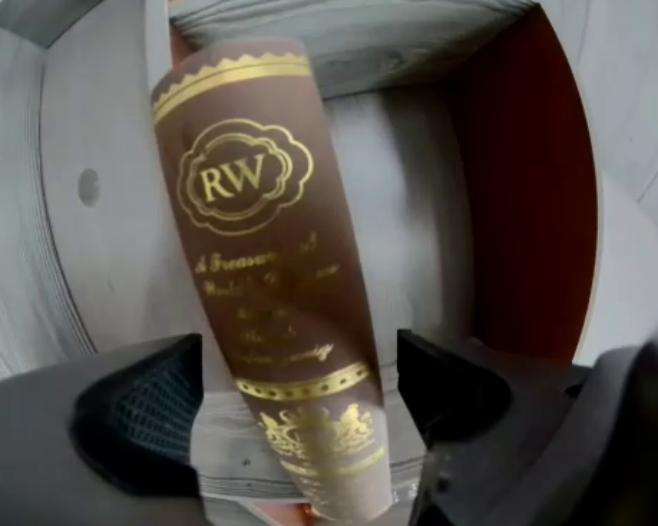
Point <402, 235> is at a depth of 21.1 centimeters.
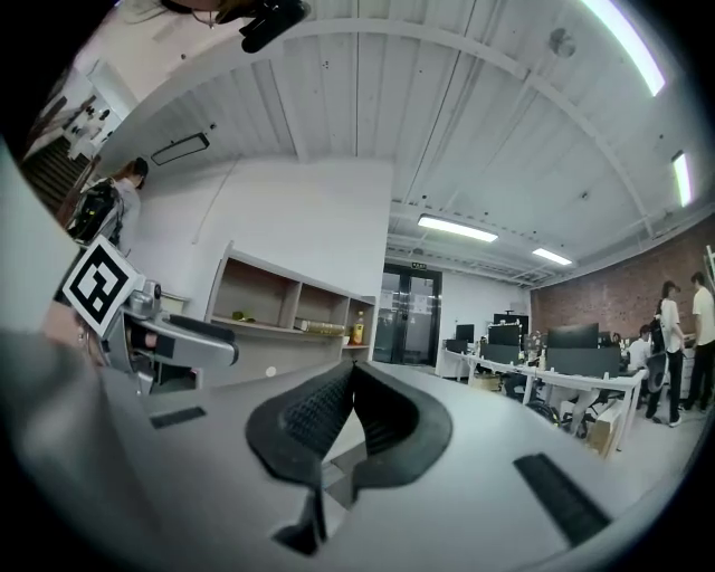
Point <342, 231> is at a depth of 138.3 centimeters.
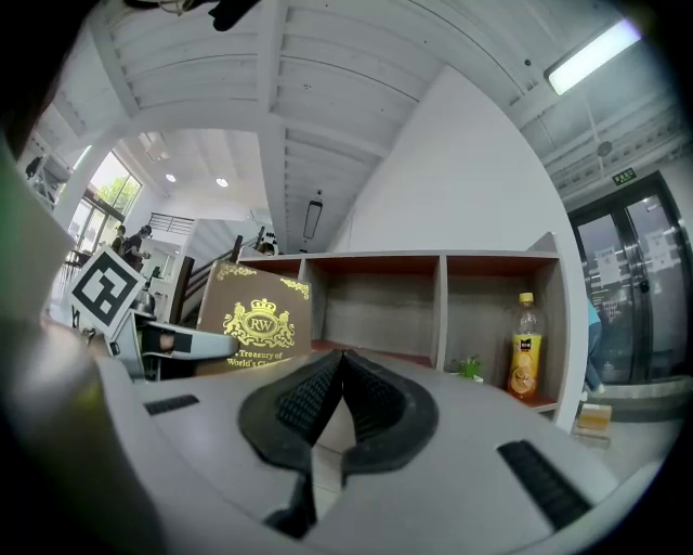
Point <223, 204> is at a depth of 321.0 centimeters.
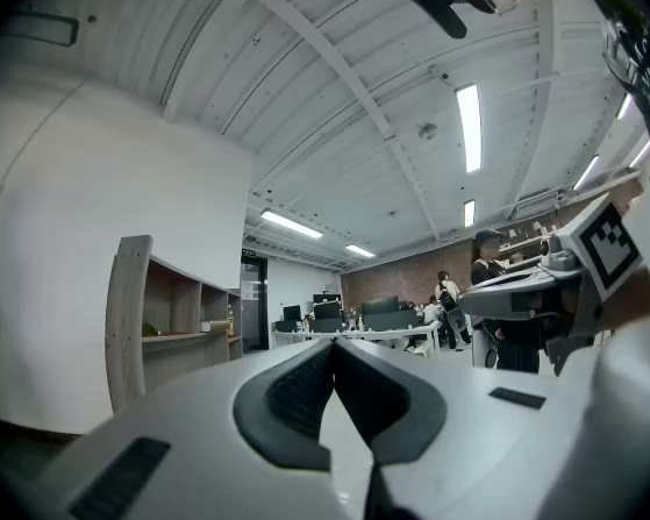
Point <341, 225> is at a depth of 369.5 centimeters.
